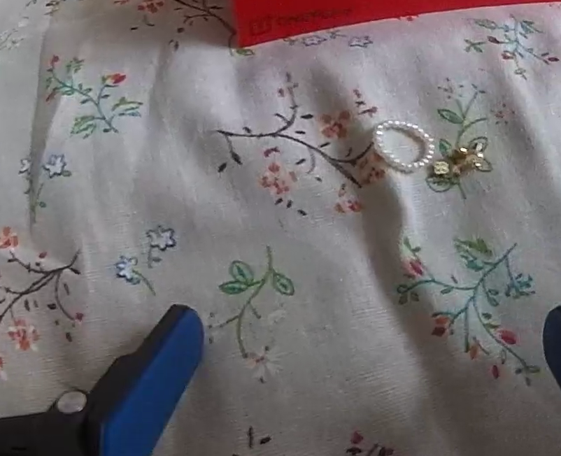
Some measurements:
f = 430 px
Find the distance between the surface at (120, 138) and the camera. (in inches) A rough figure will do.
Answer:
6 in
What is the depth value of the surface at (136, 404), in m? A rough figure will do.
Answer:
0.08 m
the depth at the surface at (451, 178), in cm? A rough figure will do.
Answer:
13 cm
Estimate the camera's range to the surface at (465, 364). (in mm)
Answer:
111 mm
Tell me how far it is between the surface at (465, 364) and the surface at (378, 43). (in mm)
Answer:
119 mm
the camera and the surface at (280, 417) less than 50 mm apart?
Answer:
no
